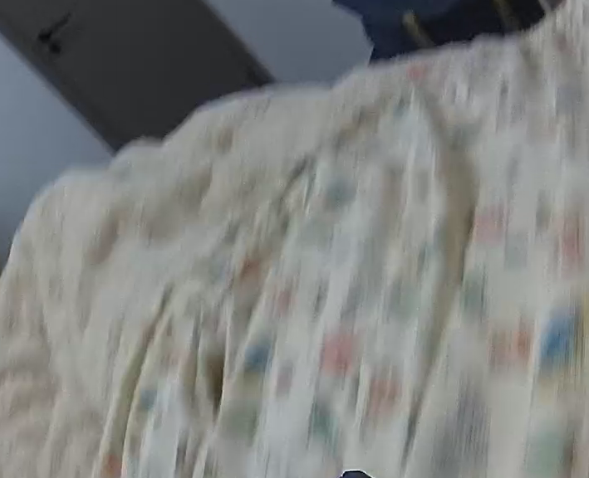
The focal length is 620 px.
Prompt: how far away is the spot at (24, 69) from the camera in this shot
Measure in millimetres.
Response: 2129 millimetres

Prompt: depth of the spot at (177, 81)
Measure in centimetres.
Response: 248 centimetres

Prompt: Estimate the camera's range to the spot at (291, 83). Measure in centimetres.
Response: 272 centimetres

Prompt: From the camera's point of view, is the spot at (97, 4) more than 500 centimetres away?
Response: no

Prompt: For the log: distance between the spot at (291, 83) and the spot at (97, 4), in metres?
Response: 0.89 metres

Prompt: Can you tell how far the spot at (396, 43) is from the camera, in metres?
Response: 1.61 metres

